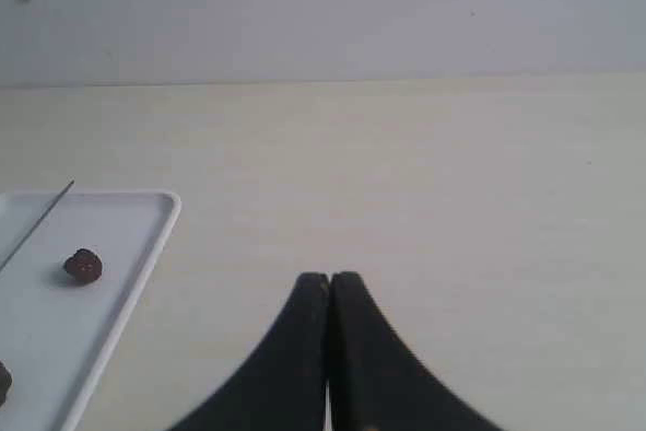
Question: What side-to-side motion aligns the claw with the tray at [143, 251]?
[a] left: 14.4 centimeters
[b] right: 14.4 centimeters
Answer: a

Question: Along the viewing direction, how far away is the tray at [143, 251]?
[a] 15.6 centimeters
[b] 42.8 centimeters
[c] 25.8 centimeters
Answer: b

